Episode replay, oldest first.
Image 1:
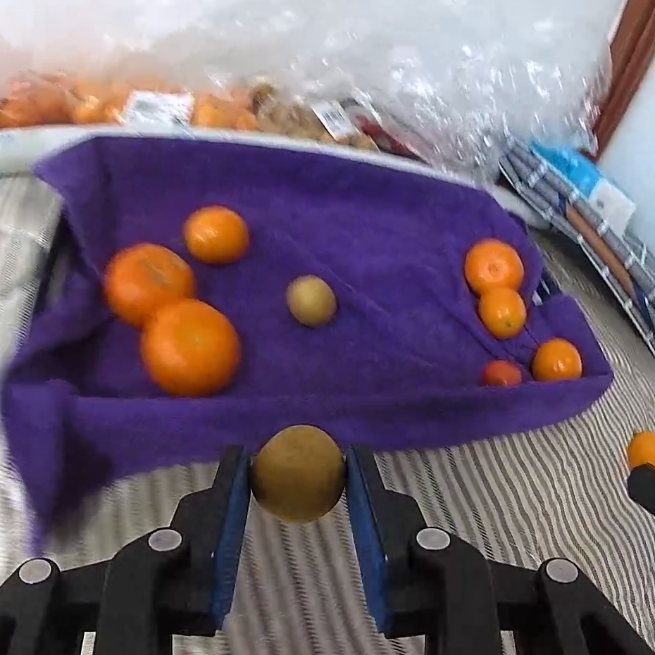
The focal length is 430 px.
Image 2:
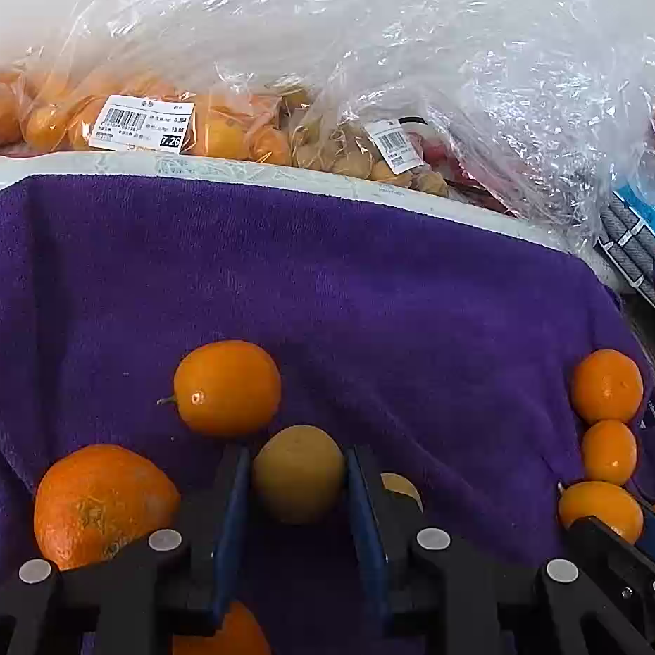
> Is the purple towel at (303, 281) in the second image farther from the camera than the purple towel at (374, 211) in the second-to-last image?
no
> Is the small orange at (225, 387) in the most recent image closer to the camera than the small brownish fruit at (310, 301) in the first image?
yes
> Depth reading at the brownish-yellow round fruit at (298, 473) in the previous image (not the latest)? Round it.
~0.11 m
